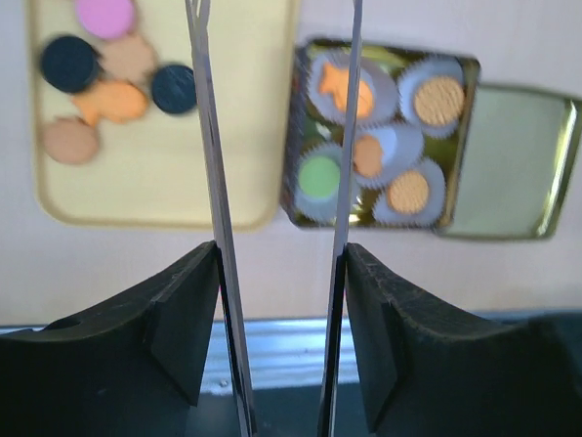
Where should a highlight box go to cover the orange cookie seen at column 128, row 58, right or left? left
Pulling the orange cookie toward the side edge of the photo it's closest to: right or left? left
